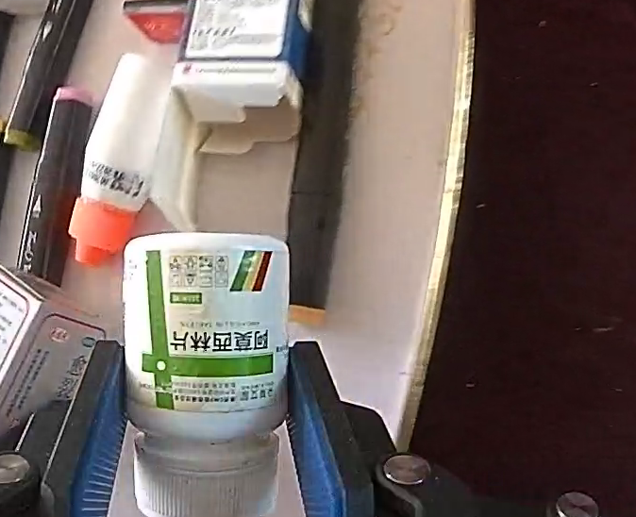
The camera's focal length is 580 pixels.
Can you tell how far pixel (550, 310) is from the camera (mm)? 161 millimeters
Depth of pixel (516, 319) from the viewer (mm)? 163 millimeters
Distance of pixel (603, 188) from the lens (mm)? 162 millimeters
how far away is pixel (326, 178) from the camera in this shot
I need it in mm. 166 millimeters
